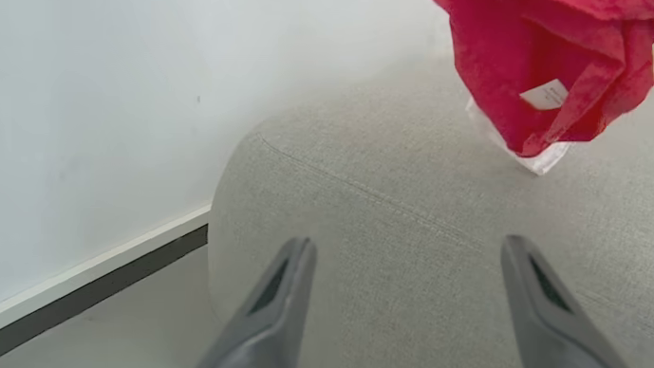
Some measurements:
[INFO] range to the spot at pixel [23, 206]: 55.6 cm
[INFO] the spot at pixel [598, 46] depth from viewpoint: 25.9 cm
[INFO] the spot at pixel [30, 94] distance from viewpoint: 52.0 cm
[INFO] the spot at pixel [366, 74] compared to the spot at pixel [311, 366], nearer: The spot at pixel [311, 366]
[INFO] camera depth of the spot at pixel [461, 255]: 35.6 cm
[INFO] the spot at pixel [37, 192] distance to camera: 56.3 cm
